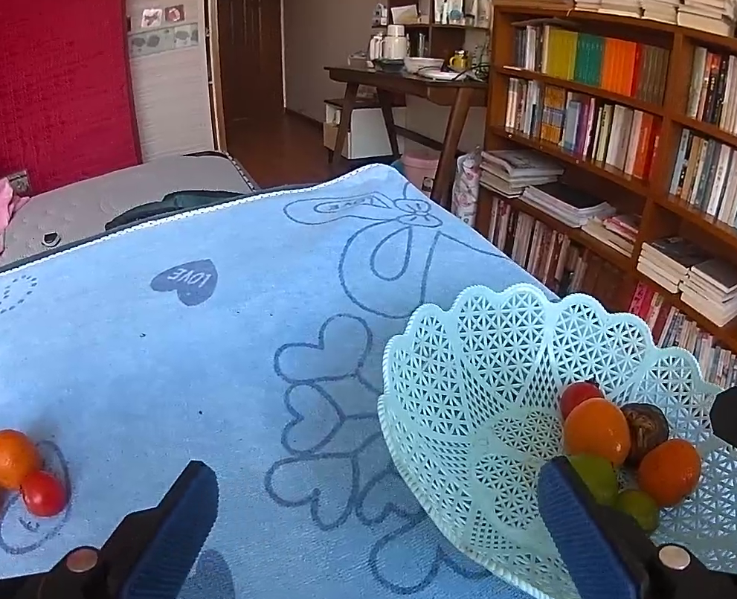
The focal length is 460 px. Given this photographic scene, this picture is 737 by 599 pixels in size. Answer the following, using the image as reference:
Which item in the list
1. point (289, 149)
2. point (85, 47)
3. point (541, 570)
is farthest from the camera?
point (289, 149)

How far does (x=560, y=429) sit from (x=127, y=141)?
305.8 centimetres

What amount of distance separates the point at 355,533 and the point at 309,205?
1.269 ft

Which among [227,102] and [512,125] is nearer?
[512,125]

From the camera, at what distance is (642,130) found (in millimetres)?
1174

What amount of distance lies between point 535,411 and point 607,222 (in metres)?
1.339

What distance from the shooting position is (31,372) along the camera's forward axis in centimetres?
28.5

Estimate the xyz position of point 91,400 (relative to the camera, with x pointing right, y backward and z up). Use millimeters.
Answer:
(-192, -269, -66)

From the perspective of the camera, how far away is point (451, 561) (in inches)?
7.46

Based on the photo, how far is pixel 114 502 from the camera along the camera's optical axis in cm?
20.9

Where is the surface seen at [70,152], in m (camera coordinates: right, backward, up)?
(-1.888, -2.363, 0.973)

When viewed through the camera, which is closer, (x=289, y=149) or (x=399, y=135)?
(x=399, y=135)

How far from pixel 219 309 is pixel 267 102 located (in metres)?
5.431

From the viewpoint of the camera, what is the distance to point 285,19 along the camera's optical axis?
4584 mm

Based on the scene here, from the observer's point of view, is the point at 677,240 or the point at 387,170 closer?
the point at 387,170

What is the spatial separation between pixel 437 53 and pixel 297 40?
9.852ft

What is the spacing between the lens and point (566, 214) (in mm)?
1516

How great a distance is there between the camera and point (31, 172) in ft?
7.429

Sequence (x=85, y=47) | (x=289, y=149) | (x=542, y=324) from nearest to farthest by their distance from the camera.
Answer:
(x=542, y=324) → (x=85, y=47) → (x=289, y=149)

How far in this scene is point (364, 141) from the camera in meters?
2.817

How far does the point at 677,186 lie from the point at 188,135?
10.042 ft

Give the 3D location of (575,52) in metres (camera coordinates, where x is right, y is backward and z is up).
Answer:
(0.718, -1.329, 0.889)

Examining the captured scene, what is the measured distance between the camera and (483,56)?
6.289 feet
